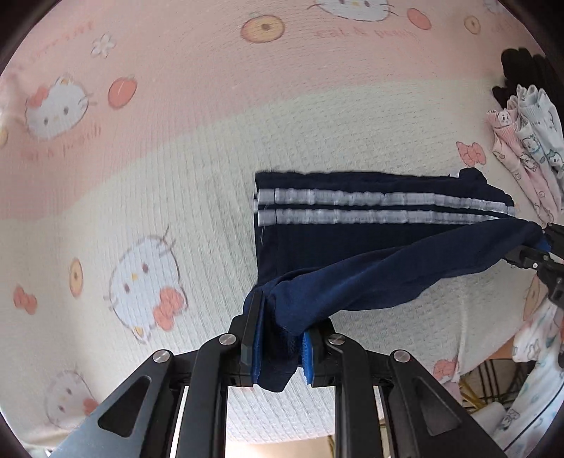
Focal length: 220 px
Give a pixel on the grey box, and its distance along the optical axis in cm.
I can't spot any grey box.
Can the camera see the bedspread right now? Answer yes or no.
Yes
